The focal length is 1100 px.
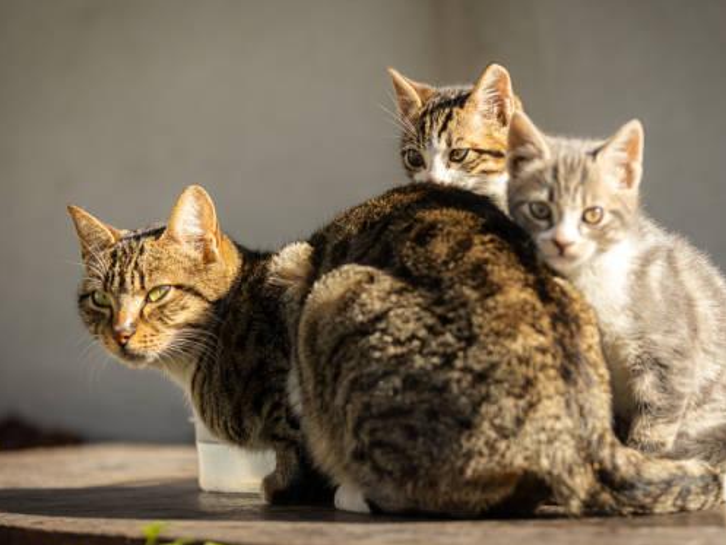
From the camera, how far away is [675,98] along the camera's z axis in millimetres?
5780

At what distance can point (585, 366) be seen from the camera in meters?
2.59

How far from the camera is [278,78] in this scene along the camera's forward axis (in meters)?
7.15

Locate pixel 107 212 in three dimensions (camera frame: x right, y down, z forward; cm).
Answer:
(-171, -40, 744)

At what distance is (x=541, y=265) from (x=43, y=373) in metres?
5.75

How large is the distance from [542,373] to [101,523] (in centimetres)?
128

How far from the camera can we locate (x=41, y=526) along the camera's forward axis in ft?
9.94

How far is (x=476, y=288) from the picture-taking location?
2.66 metres

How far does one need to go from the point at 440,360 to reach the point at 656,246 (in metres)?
0.71

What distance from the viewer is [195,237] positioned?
3.48 metres

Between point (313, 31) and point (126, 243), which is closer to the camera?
point (126, 243)

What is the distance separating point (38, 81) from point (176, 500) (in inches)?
188

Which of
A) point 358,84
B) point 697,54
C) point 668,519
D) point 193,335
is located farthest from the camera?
point 358,84

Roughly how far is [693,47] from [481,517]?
12.6 feet

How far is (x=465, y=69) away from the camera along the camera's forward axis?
6821mm

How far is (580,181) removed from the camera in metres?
2.76

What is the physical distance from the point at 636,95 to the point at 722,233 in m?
0.87

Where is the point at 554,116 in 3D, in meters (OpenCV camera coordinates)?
(1.09, -0.89, 6.25)

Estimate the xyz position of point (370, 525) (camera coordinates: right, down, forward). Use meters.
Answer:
(0.02, 0.60, 2.64)

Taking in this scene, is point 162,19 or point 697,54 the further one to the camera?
point 162,19

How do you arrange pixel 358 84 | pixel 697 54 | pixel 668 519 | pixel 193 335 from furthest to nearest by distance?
1. pixel 358 84
2. pixel 697 54
3. pixel 193 335
4. pixel 668 519

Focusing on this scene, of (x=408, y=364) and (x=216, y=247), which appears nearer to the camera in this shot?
(x=408, y=364)

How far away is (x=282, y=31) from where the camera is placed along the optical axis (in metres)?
7.11
